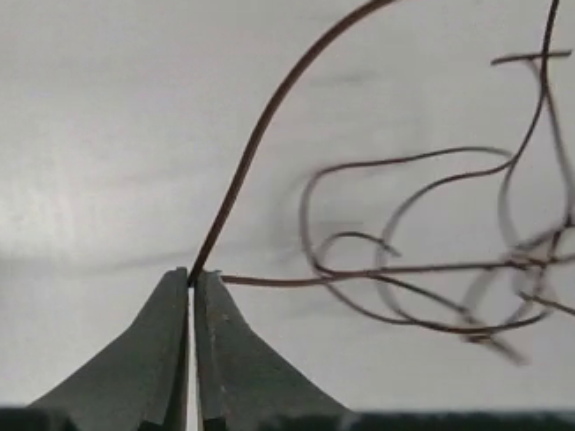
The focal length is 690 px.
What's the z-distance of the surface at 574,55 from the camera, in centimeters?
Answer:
41.0 cm.
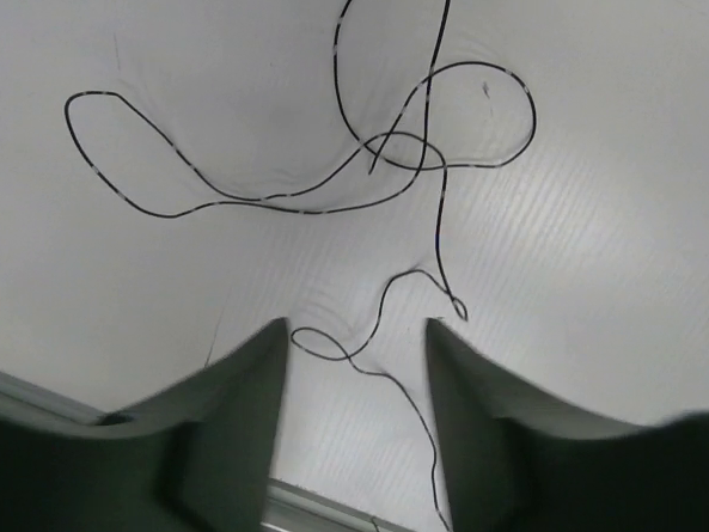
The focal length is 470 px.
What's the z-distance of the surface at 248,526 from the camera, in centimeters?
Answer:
9.4 cm.
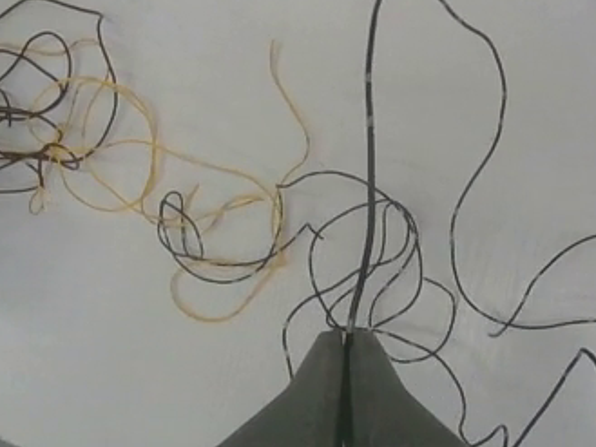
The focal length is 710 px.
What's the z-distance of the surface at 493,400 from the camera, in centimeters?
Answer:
36.2 cm.
